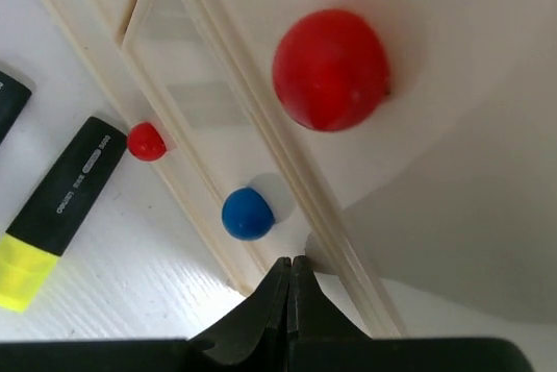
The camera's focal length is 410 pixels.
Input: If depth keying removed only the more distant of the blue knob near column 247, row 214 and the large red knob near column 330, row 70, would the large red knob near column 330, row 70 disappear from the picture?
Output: No.
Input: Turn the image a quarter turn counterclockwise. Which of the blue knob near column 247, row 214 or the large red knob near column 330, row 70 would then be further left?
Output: The large red knob.
